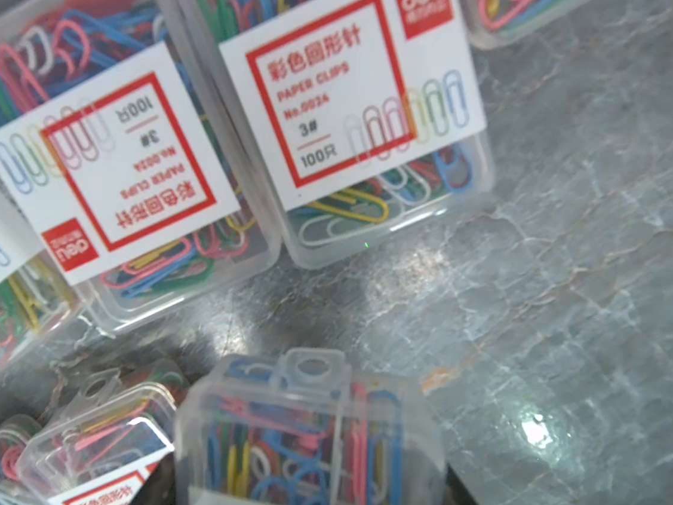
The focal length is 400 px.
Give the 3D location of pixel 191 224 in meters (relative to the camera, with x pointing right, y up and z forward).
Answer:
(-0.034, 0.006, 0.090)

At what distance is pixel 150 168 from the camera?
0.277 feet

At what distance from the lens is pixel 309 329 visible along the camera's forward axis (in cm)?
13.4

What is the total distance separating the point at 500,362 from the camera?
146mm

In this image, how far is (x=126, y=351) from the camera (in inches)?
5.16

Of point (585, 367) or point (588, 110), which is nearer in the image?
point (588, 110)

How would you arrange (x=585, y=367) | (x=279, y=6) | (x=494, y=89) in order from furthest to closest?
1. (x=585, y=367)
2. (x=494, y=89)
3. (x=279, y=6)

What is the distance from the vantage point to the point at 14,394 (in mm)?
133

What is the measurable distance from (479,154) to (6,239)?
0.112 metres

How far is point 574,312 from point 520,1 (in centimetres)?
9.6

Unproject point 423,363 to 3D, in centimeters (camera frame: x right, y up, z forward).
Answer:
(2.9, -3.5, 14.3)

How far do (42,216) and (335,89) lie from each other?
0.234 feet

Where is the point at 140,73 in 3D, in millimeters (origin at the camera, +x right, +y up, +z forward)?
(-40, 34, 78)

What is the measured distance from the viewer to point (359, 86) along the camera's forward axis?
0.274ft

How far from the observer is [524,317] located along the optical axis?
0.140m

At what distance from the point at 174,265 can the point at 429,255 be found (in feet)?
0.249

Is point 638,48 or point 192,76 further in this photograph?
point 638,48

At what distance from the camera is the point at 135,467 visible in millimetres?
119

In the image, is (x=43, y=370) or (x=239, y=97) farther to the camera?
(x=43, y=370)

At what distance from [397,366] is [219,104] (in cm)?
10.0

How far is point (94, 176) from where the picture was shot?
0.084 metres

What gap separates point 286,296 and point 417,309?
43 mm

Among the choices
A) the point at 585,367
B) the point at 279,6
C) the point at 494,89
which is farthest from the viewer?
the point at 585,367
